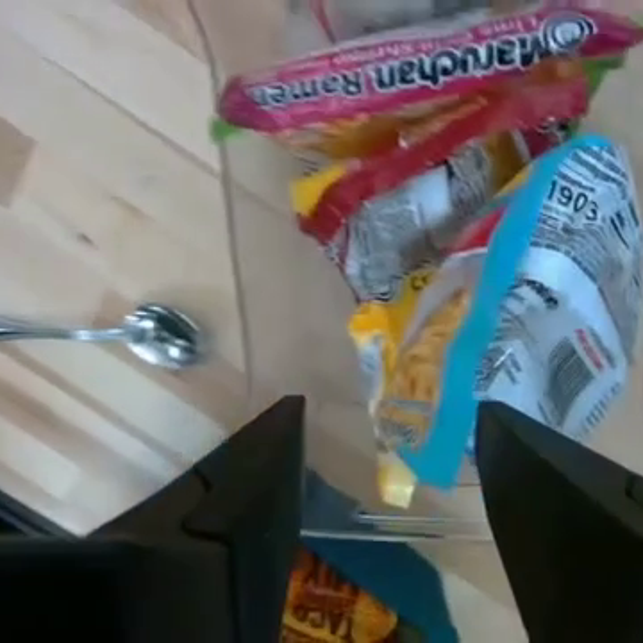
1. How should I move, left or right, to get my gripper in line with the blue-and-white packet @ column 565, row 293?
right
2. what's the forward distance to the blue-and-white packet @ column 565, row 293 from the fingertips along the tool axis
about 5.3 cm
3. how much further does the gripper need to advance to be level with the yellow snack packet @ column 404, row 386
about 4.9 cm
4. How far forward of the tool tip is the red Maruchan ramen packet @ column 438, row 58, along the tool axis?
about 10.4 cm
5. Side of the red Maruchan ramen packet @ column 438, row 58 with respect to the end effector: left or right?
right
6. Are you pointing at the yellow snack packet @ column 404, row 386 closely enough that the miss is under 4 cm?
yes
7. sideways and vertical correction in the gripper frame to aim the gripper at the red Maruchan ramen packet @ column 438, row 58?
2.1 cm to the right, then 7.0 cm up
